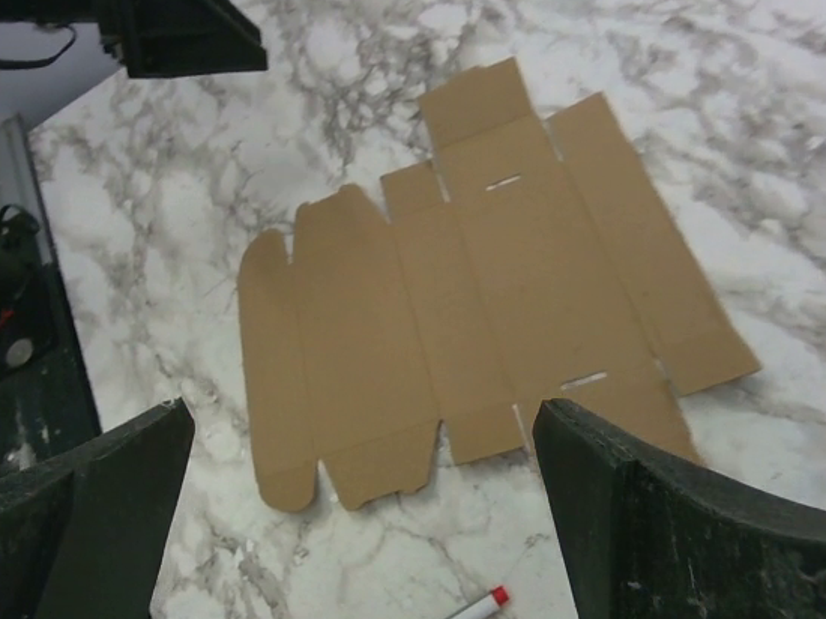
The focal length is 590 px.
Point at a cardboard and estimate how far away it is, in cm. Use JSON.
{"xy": [530, 274], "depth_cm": 42.2}
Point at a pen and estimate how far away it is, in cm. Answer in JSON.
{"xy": [467, 616], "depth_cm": 33.3}
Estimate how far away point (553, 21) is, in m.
0.52
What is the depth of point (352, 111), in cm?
55.2
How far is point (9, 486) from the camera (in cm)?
9.1
